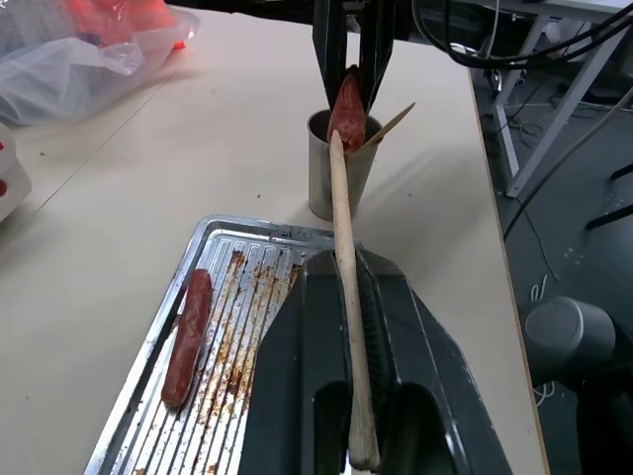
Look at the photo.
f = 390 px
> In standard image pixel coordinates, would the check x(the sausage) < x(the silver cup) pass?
Yes
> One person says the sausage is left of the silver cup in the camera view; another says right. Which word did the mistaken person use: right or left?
Right
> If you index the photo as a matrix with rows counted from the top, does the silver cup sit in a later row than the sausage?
No
